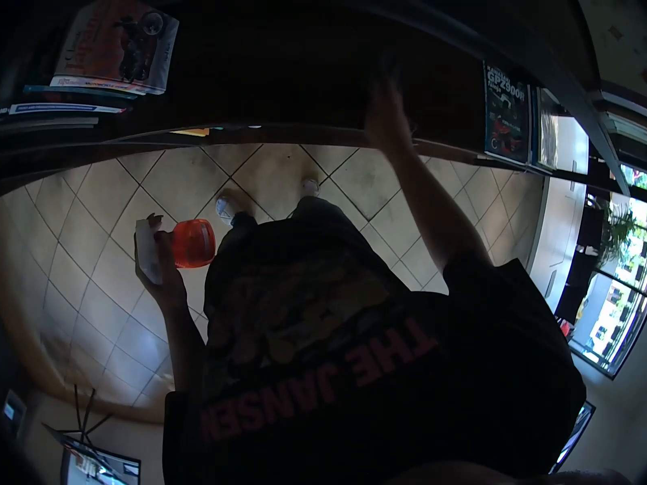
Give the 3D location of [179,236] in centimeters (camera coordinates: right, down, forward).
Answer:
(-24.2, -1.0, 36.7)

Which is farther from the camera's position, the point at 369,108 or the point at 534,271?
the point at 534,271

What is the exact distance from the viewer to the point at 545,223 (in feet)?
4.04

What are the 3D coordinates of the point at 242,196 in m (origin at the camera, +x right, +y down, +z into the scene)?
(-0.463, -0.263, 1.352)

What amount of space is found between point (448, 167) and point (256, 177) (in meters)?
1.47

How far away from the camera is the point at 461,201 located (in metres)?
1.96

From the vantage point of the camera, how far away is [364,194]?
1.61 meters

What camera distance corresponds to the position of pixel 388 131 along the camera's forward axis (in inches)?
16.23

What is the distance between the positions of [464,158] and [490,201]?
138.9cm

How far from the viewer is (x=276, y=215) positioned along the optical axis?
57.79 inches

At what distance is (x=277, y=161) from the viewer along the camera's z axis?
4.531ft

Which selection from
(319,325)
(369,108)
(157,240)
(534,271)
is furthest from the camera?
(534,271)

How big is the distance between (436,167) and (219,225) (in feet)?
5.31

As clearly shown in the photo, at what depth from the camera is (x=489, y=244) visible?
7.370 ft

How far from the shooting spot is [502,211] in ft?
7.13

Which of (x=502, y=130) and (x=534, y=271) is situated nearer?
(x=502, y=130)

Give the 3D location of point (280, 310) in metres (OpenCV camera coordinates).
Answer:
(-0.049, 0.077, 0.272)

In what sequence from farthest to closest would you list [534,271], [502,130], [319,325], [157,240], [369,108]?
[534,271] > [502,130] > [369,108] > [157,240] > [319,325]

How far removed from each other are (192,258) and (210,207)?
103.2 cm

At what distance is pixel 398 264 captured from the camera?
6.300 feet

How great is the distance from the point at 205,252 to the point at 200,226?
51 mm

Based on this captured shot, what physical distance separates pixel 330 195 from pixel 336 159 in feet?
0.75
